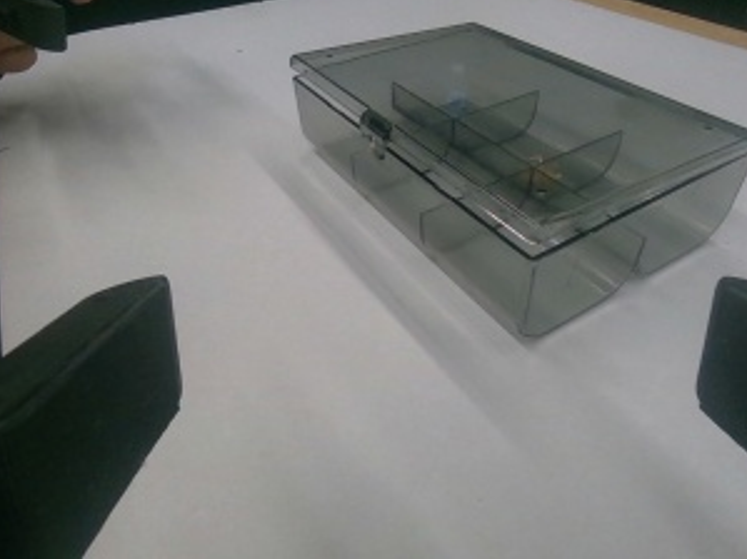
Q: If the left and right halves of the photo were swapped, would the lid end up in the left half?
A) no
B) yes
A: B)
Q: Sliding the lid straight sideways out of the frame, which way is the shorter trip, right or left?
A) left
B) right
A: B)
